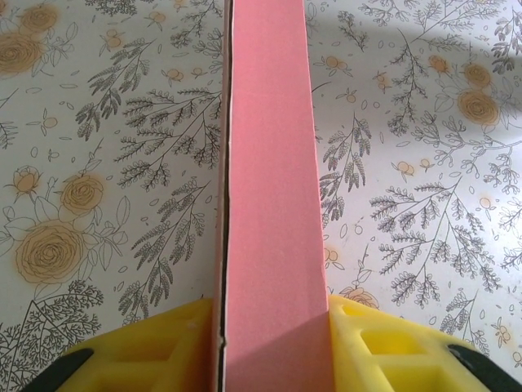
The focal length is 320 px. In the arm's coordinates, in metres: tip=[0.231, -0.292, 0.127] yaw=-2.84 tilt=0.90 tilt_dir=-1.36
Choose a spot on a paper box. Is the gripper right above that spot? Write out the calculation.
Paper box: pixel (271, 320)
Spot straight below the gripper: (269, 312)
Offset right in the picture ≈ -0.002 m
Offset up in the picture ≈ -0.004 m
Picture right, in the arm's axes = (cos(yaw), sin(yaw)) = (cos(-2.84), sin(-2.84)) = (-0.955, -0.297)
Picture up, in the arm's axes = (-sin(yaw), cos(yaw)) = (0.297, -0.955)
Move = offset right × picture right + offset up × picture up = -0.002 × (-0.955, -0.297) + (-0.004) × (0.297, -0.955) = (0.001, 0.004) m
Target = tip + move = (0.231, -0.292) + (0.001, 0.004) = (0.232, -0.288) m
Distance to move = √(0.001² + 0.004²) = 0.004 m
Lined up (within 0.02 m)? 0.004 < 0.02, so yes
